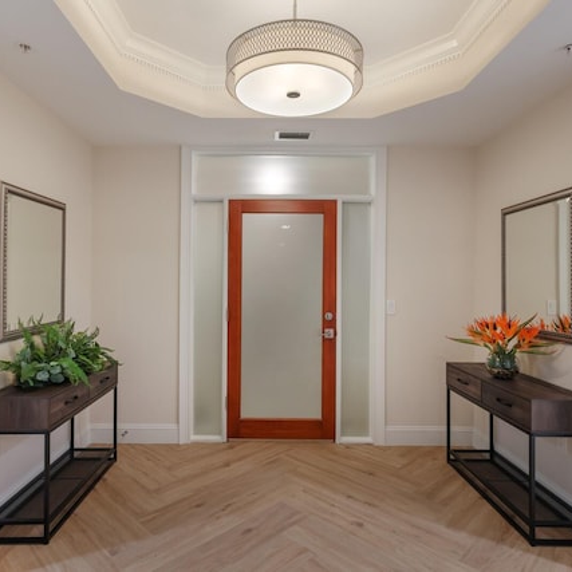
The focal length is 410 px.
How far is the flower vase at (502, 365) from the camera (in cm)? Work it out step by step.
Edges: (486, 366), (518, 366)
Physical span ≈ 20.8 cm
Apparent span = 518 − 486 = 32 px
Depth = focal length × physical span / apparent span = 410 × 20.8 / 32 = 266.5 cm
